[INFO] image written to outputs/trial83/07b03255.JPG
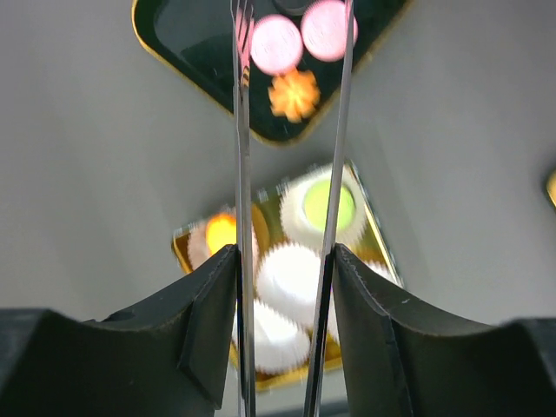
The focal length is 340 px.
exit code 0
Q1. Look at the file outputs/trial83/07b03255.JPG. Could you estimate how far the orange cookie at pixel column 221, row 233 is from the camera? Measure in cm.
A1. 30.2 cm

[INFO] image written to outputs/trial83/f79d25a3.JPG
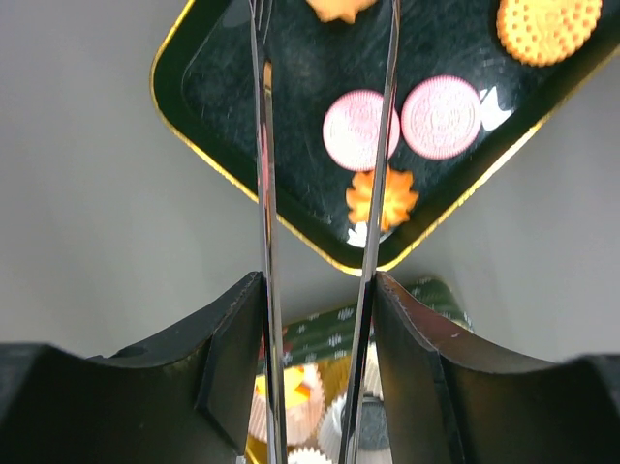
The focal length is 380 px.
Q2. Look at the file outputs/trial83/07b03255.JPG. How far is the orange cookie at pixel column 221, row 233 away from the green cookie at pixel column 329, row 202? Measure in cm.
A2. 9.9 cm

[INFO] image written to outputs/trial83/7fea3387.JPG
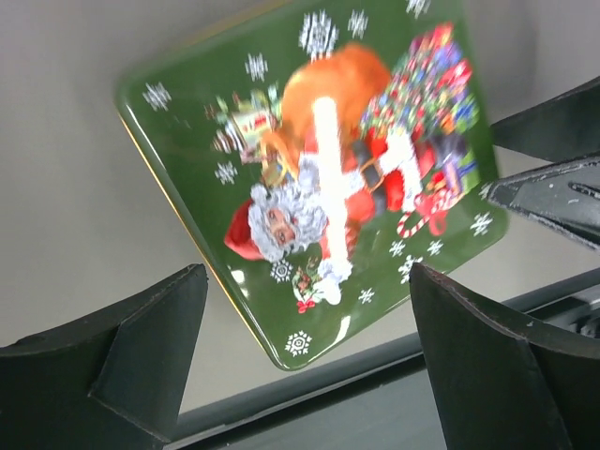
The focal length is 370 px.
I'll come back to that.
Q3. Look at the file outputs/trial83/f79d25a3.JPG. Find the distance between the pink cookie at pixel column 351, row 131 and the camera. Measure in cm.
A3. 22.0 cm

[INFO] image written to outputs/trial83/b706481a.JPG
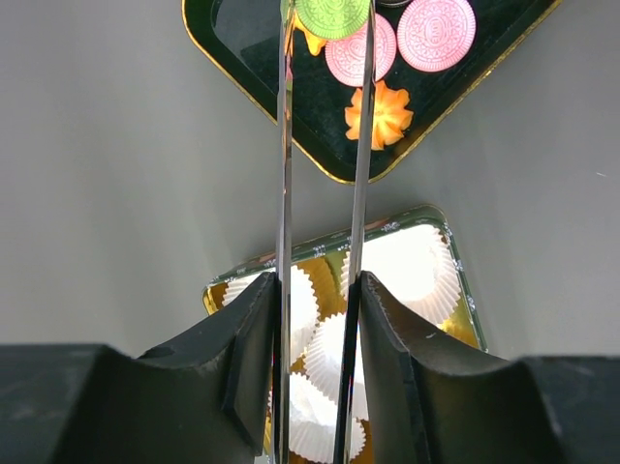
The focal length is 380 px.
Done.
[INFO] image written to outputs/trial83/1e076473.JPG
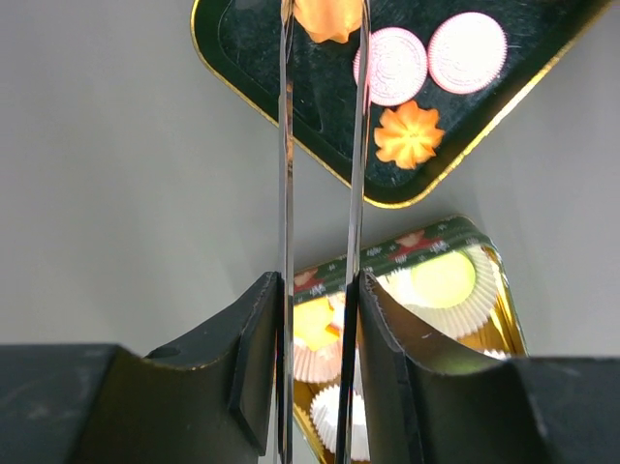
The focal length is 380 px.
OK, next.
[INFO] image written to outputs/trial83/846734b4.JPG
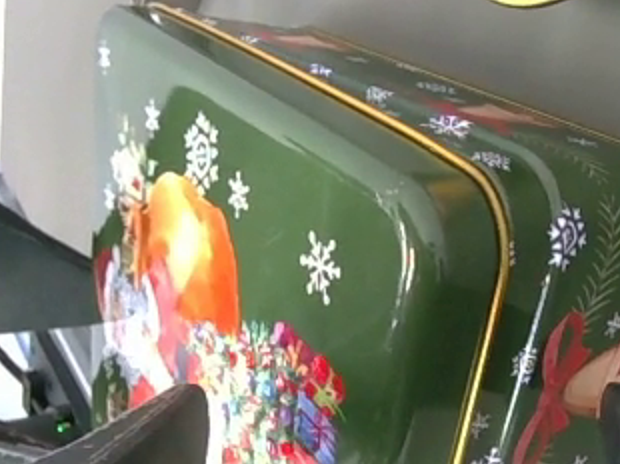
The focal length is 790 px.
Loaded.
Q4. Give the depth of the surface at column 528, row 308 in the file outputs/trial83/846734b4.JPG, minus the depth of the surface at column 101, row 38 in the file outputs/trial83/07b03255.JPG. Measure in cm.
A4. -18.2 cm

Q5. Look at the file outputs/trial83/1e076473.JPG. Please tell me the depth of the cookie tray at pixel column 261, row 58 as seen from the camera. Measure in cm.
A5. 24.6 cm

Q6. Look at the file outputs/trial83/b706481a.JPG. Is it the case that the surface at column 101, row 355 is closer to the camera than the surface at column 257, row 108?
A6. yes

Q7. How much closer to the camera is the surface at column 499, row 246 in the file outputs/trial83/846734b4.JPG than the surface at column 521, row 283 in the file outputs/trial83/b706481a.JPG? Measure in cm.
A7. 13.1 cm

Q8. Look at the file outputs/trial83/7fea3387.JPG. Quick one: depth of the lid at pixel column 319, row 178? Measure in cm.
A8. 17.3 cm

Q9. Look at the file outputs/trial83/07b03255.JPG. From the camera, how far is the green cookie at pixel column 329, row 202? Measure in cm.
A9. 29.3 cm

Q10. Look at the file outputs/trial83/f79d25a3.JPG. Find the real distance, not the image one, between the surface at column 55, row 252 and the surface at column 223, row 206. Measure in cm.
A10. 13.7 cm

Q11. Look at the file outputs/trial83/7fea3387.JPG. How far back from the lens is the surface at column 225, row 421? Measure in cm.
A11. 27.3 cm

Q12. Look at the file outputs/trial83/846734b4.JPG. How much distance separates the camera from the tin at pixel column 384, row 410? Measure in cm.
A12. 12.6 cm

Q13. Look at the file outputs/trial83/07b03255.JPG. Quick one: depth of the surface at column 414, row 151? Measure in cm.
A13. 30.2 cm

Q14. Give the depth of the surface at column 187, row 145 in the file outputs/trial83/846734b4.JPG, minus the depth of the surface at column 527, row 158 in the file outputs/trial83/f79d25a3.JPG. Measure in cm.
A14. -4.0 cm

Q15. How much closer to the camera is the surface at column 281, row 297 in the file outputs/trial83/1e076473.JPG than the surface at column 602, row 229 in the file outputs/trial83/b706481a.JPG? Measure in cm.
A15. 9.2 cm

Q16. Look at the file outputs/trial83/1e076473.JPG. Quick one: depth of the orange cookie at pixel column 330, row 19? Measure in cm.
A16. 21.9 cm

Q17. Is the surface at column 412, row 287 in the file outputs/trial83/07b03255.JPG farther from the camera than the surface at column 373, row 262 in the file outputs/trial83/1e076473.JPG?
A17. yes

